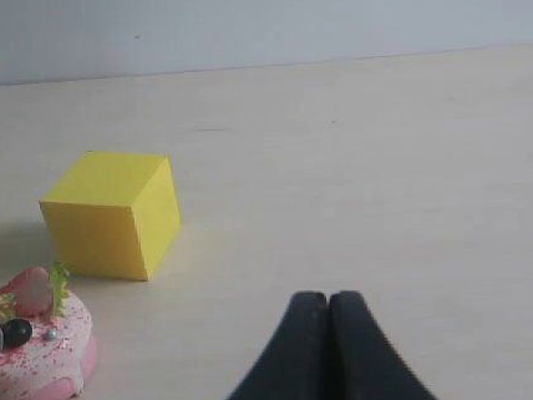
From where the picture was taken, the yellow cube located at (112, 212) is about 361 millimetres away.
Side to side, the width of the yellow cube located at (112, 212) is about 89 millimetres.
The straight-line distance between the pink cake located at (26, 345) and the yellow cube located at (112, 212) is 89 millimetres.
